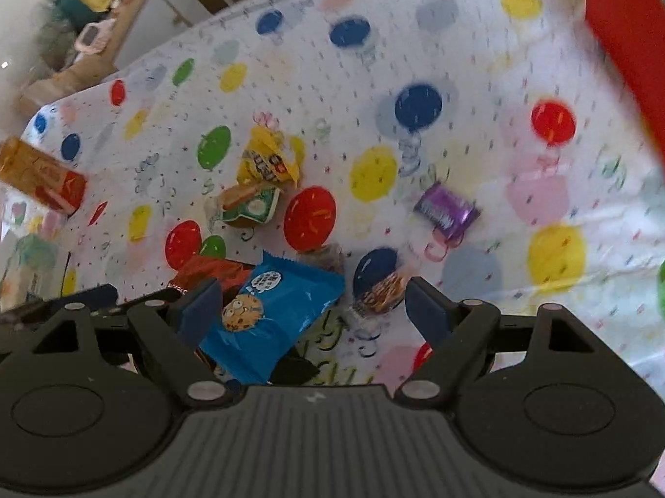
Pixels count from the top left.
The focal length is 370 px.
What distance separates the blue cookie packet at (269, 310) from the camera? 19.2 cm
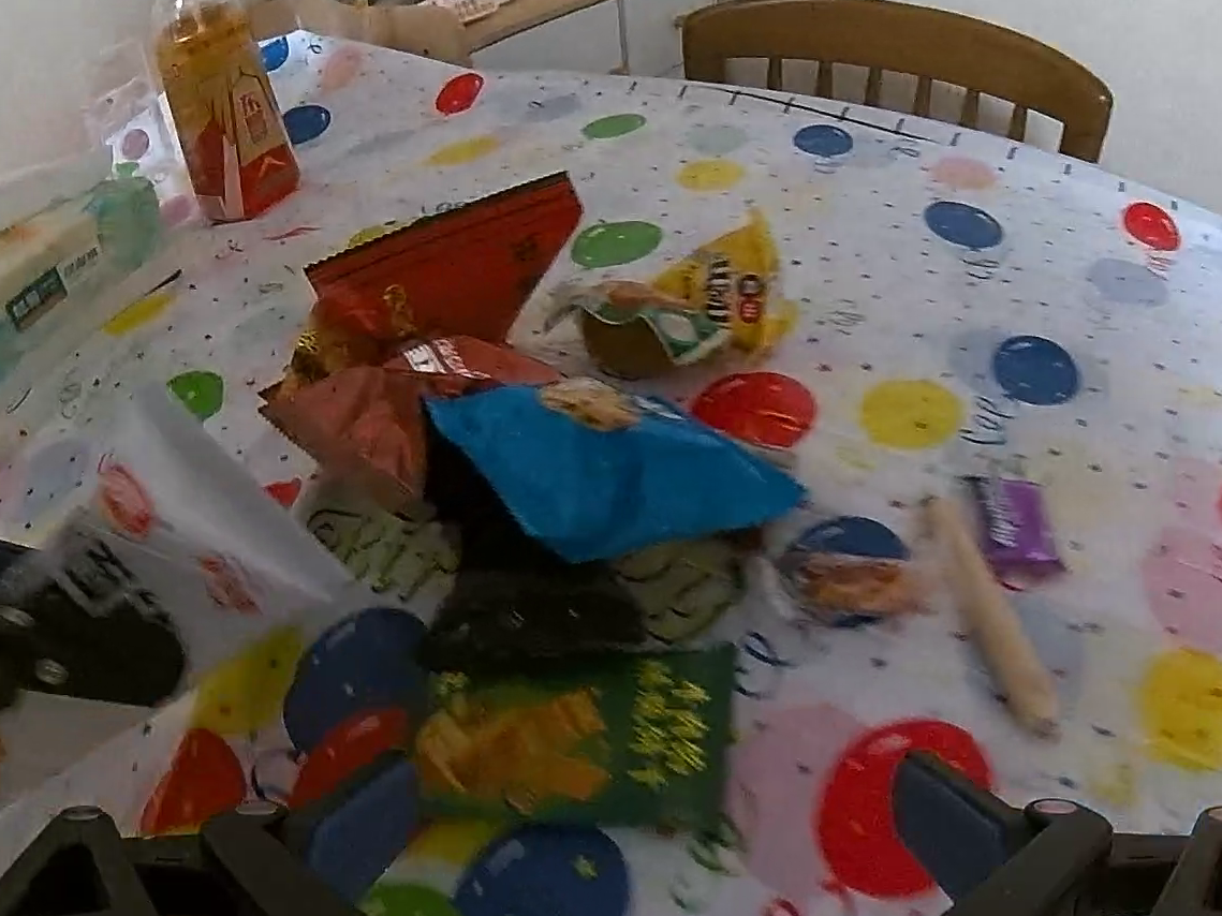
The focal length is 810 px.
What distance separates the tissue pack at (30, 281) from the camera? 29.6 cm
